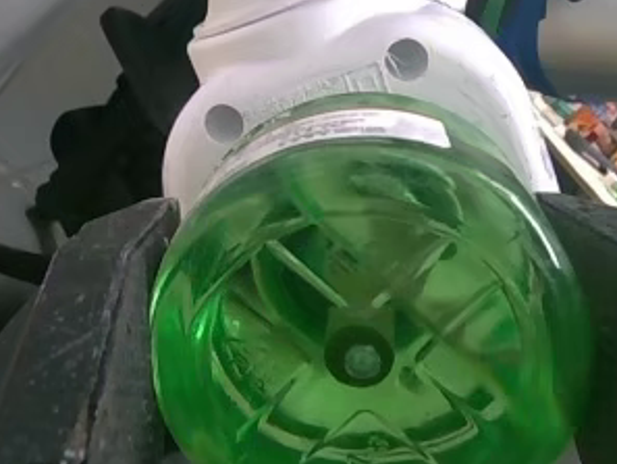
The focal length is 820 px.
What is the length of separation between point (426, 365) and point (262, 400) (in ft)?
0.058

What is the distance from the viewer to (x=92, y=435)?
2.42 inches

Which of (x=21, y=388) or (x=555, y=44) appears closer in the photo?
(x=21, y=388)

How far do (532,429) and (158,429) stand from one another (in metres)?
0.039

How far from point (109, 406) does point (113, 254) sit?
0.020 meters

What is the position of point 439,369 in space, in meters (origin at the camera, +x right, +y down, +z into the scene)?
(0.013, 0.014, 0.086)

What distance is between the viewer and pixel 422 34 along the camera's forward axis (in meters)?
0.127

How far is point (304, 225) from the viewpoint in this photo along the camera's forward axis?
83mm

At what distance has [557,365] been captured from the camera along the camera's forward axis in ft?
0.270

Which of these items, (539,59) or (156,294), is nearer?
(156,294)

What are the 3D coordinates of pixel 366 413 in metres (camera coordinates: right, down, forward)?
(0.006, 0.019, 0.088)

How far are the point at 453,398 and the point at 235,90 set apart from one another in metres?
0.065

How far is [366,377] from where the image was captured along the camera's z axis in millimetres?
87

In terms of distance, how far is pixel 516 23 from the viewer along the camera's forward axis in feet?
1.105

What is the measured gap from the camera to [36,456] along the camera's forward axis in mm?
59

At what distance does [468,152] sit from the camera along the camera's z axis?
83 millimetres

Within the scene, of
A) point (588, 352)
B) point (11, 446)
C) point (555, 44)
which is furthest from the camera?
point (555, 44)

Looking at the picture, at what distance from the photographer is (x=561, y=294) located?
0.265 feet

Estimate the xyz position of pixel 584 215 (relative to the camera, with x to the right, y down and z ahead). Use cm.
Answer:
(2.9, -0.2, 8.9)

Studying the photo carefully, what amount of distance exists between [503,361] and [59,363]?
4.3cm

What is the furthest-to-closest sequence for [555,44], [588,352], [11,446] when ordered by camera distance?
[555,44]
[588,352]
[11,446]

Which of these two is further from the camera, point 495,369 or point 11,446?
point 495,369

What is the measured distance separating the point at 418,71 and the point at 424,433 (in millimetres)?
60
